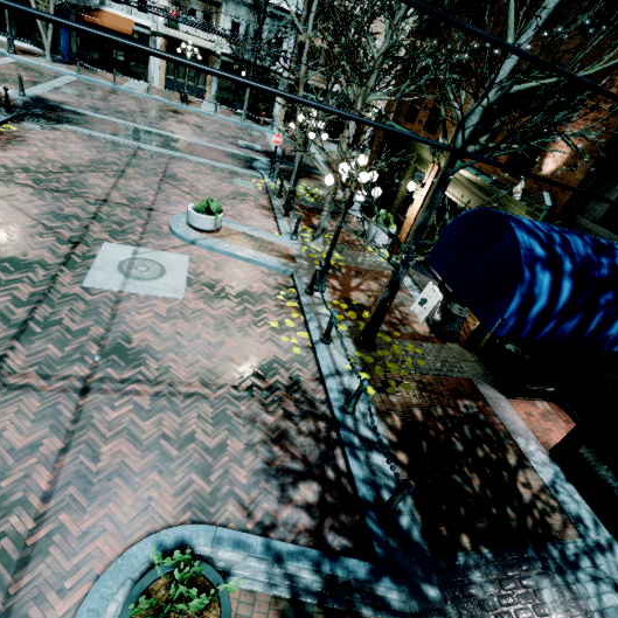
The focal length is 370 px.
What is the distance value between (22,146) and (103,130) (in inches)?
182

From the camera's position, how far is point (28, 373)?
236 inches

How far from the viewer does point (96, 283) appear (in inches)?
324

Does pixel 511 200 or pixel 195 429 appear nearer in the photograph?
pixel 195 429

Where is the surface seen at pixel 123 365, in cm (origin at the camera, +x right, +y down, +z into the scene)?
(-327, 100, 665)

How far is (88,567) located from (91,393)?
102 inches

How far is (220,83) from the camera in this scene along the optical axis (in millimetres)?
29295

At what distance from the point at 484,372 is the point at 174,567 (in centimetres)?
831

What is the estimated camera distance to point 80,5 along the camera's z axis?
23551 millimetres

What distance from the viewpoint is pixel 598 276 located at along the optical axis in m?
4.91

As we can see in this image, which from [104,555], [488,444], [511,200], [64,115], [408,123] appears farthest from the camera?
[64,115]

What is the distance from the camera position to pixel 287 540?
16.4 feet

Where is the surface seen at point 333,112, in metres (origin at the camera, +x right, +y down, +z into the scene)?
(0.11, -0.87, 1.69)

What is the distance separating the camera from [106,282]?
838cm

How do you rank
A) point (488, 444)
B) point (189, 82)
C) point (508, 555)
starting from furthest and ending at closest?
1. point (189, 82)
2. point (488, 444)
3. point (508, 555)

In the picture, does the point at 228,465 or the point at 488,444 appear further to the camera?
the point at 488,444

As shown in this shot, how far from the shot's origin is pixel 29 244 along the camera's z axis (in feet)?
28.6

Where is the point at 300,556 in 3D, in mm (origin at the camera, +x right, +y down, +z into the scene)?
(-99, 3198, 4740)

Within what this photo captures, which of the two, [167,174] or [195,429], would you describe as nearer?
[195,429]

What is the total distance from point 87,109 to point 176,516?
2093 centimetres

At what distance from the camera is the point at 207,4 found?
26.6m

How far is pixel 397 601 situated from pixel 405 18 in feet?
40.1

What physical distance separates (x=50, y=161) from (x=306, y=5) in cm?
2413
